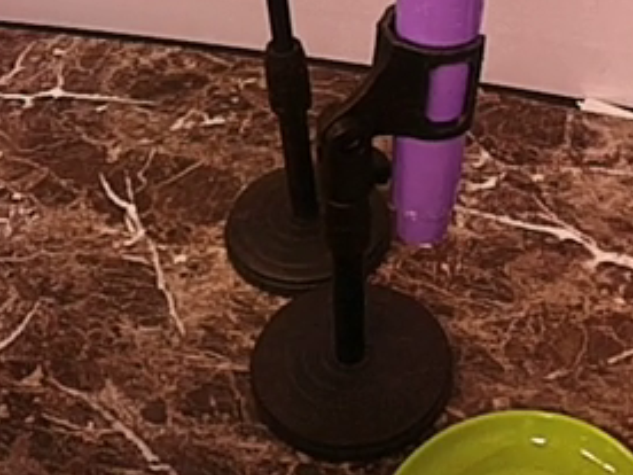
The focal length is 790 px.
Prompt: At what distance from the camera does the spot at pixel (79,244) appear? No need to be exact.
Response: about 54 cm

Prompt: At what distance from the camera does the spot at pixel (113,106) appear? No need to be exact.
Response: about 64 cm

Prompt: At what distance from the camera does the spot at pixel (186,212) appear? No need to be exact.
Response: about 55 cm

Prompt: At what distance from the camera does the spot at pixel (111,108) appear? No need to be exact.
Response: about 64 cm

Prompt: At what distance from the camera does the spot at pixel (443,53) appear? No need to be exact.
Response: about 28 cm

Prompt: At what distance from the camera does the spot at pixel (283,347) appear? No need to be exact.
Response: about 44 cm

